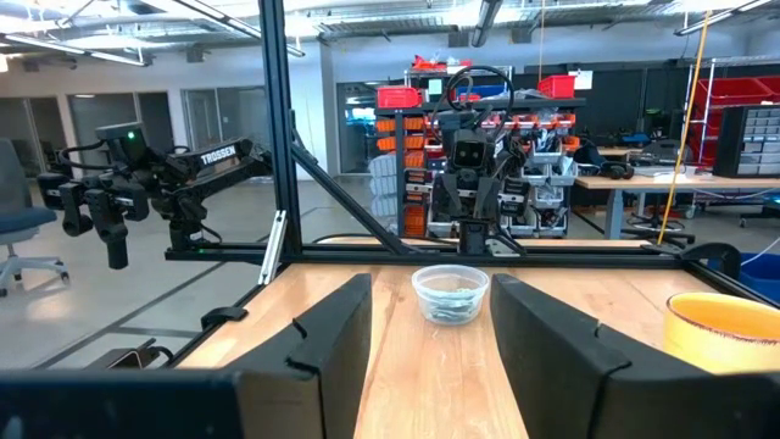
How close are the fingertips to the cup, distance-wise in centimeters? The Euclidean distance from the gripper fingertips to the cup is 40.1 cm.
